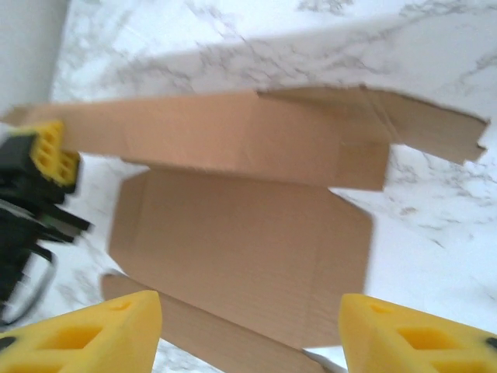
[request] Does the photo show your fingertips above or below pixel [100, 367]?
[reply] above
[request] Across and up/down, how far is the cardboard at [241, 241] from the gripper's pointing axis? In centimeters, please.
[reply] left by 1.1, down by 12.8
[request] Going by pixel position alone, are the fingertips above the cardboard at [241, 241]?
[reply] no
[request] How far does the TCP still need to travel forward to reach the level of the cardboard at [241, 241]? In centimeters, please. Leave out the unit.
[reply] 22.3
